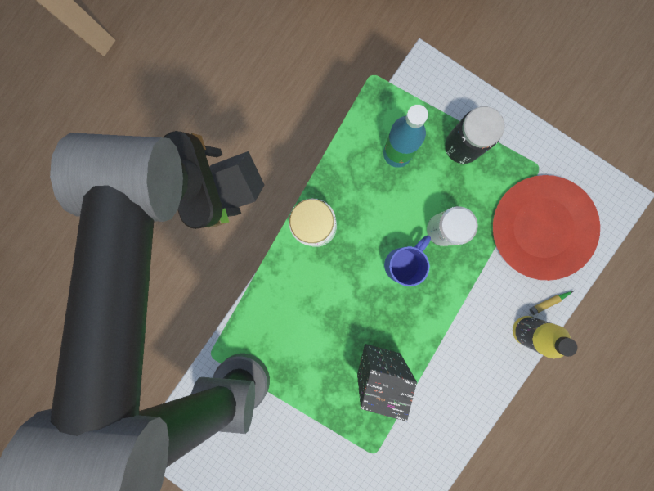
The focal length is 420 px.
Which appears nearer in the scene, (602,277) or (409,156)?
(409,156)

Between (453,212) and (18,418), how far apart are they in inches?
73.08

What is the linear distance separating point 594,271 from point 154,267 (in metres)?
1.452

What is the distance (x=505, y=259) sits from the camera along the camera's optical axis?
827mm

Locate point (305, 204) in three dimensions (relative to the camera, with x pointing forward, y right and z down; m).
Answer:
(0.738, -0.038, -0.071)

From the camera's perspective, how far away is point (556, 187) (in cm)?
82.9

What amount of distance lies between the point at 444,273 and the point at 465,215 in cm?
16.1

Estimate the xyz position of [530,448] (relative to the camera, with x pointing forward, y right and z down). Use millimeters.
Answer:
(1563, 760, 757)

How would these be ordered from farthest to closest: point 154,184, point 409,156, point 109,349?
point 409,156
point 154,184
point 109,349

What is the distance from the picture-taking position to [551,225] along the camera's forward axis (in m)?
0.835

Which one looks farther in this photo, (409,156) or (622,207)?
(622,207)

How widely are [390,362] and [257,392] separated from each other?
0.901 ft

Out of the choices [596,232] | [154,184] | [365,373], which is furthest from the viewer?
[596,232]

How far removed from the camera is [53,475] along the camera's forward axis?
29.4 centimetres

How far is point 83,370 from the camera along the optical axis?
32.8 cm

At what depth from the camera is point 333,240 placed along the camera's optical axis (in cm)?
85.7

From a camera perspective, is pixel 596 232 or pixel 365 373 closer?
pixel 365 373

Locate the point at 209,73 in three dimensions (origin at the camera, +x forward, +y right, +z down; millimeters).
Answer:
(1652, -462, -678)

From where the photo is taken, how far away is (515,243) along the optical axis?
0.835 m

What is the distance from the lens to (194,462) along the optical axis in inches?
33.76

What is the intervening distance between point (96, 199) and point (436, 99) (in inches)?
27.22

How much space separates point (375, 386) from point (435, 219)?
0.322m

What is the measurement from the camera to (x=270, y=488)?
85.0cm
